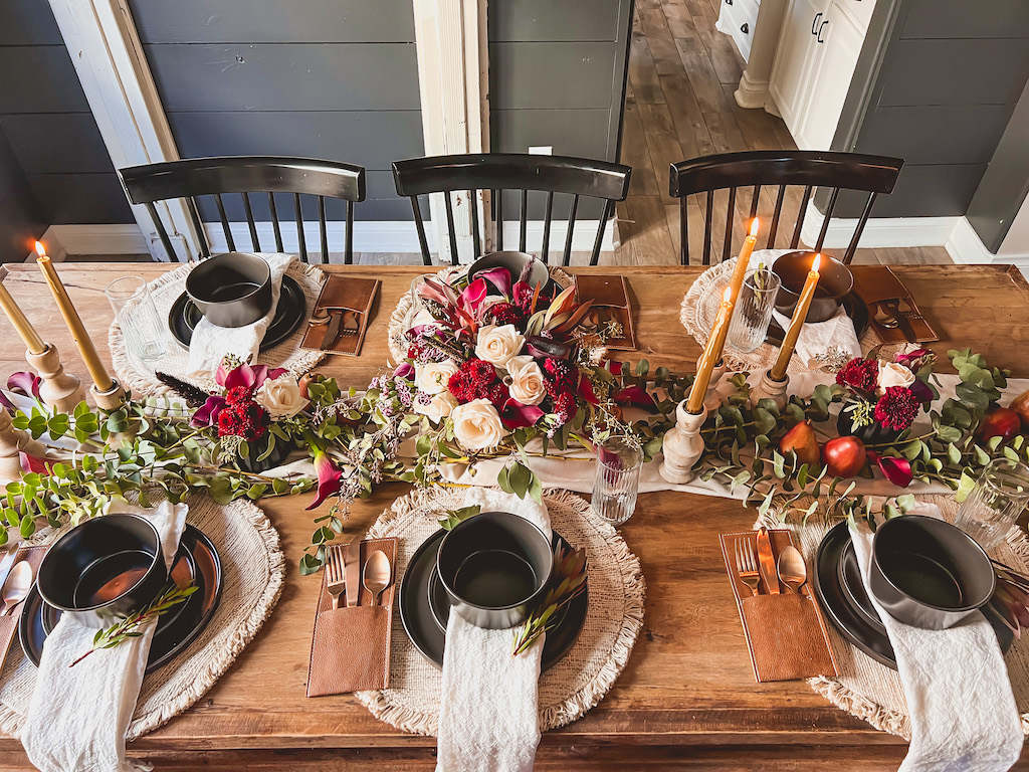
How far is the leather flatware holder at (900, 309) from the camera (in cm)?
139.9
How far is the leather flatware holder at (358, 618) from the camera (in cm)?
91.0
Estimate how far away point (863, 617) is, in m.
0.931
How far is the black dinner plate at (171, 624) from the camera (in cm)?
92.3
